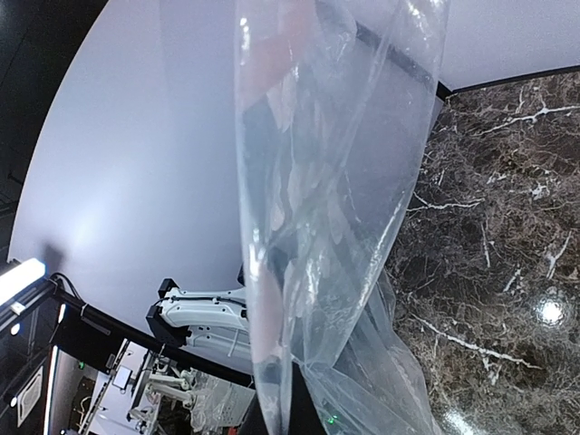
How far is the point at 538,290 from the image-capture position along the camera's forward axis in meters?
0.301

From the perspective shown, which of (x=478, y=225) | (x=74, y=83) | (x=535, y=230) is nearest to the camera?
(x=535, y=230)

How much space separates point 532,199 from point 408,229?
0.311 m

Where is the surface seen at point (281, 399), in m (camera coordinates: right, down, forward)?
(0.000, 0.047, 0.072)

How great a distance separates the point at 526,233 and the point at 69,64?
1.047 meters

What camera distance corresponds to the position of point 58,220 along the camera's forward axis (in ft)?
2.278

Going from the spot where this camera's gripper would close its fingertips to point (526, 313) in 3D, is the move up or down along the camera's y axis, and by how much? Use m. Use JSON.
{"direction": "down", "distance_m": 0.072}

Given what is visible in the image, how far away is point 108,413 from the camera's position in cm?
309.6

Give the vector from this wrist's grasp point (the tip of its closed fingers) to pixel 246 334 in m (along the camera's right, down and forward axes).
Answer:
(-0.071, 0.179, 0.490)

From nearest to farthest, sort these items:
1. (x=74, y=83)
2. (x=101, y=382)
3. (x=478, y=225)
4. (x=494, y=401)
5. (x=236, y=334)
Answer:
(x=494, y=401), (x=478, y=225), (x=236, y=334), (x=74, y=83), (x=101, y=382)

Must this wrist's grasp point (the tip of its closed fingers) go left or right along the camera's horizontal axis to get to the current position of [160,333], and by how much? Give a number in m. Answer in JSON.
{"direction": "left", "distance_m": 0.237}

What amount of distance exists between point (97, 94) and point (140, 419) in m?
4.050

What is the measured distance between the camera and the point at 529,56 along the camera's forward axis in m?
0.410

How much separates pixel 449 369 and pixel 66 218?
36.03 inches

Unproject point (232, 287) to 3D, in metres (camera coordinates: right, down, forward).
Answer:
(-0.131, 0.185, 0.804)

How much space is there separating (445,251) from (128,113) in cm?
76.8

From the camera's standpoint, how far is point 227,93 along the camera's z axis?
27.71 inches

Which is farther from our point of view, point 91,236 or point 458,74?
point 91,236

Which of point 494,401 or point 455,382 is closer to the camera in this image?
point 494,401

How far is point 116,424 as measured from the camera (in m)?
3.028

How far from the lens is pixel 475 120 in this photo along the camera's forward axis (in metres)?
0.569

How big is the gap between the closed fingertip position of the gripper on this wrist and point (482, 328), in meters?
0.408

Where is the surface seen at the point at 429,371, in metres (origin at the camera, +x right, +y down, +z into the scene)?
(0.233, 0.242, 0.412)

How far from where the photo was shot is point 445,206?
566mm

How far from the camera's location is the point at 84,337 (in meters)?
0.820

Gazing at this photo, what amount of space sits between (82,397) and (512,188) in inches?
254.40

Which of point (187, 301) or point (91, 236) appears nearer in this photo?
point (187, 301)
